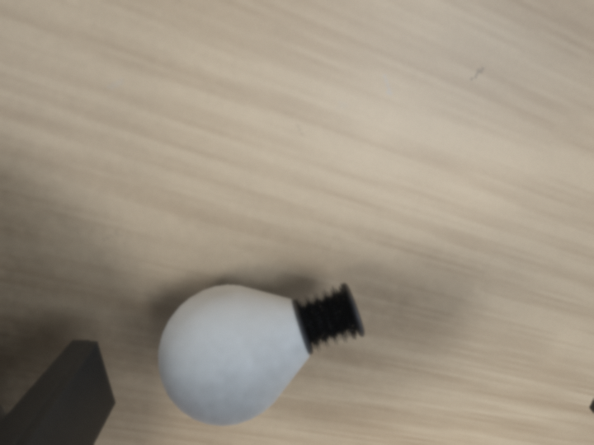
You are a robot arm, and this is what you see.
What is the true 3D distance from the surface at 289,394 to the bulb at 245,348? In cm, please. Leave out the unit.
5.1
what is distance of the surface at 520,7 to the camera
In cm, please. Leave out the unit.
9.0
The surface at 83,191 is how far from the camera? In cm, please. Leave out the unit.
9.1
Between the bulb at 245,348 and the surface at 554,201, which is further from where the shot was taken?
surface at 554,201
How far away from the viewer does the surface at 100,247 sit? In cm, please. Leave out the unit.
9.6
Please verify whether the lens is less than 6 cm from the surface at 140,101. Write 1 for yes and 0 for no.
0
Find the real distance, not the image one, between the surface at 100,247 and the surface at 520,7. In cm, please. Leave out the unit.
11.5
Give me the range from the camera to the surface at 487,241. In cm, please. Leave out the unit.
11.1
